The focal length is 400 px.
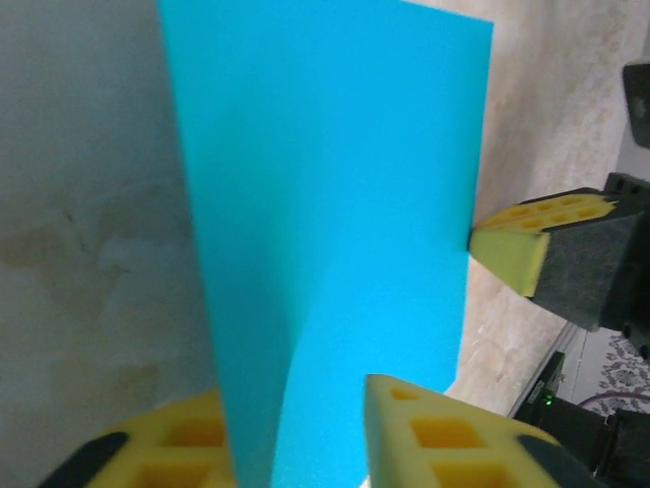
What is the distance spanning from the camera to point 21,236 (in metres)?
0.068

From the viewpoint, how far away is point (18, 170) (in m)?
0.066

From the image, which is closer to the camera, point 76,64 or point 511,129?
point 76,64

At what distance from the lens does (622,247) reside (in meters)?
0.171

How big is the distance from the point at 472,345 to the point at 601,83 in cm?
28.1

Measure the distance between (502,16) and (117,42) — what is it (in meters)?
0.178

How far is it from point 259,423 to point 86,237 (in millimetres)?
48

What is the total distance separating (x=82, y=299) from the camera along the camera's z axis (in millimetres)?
78

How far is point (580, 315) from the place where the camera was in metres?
0.186

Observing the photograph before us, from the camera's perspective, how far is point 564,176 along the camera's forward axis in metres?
0.332

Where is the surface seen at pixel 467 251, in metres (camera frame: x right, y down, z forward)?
(0.080, 0.002, 0.214)

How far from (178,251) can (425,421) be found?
0.062 meters

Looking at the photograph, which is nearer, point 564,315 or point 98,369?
point 98,369

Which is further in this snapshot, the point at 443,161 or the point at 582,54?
the point at 582,54

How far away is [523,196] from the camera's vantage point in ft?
0.866

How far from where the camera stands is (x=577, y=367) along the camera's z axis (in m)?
0.680

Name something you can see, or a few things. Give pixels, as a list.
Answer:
- sheet (325, 203)

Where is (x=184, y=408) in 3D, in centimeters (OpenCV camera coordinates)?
(-2.5, 3.0, 7.4)
